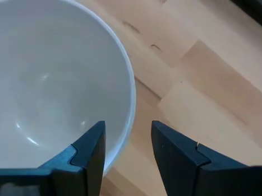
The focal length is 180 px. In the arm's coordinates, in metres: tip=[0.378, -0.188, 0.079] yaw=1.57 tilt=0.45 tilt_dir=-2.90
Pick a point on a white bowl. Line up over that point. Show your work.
White bowl: pixel (32, 84)
Going straight down, the gripper lands at: (134, 123)
Offset right in the picture ≈ -0.105 m
Offset up in the picture ≈ 0.040 m
Picture right, in the arm's axes = (cos(yaw), sin(yaw)) = (cos(1.57), sin(1.57)) = (0.001, 1.000)
Picture up, in the arm's axes = (-sin(yaw), cos(yaw)) = (-1.000, 0.001)
Move = offset right × picture right + offset up × picture up = -0.105 × (0.001, 1.000) + 0.040 × (-1.000, 0.001) = (-0.040, -0.105) m
Target = tip + move = (0.378, -0.188) + (-0.040, -0.105) = (0.338, -0.293) m
Distance to move = √((-0.040)² + (-0.105)²) = 0.112 m
Already lined up (within 0.02 m)? 0.112 ≥ 0.02, so no
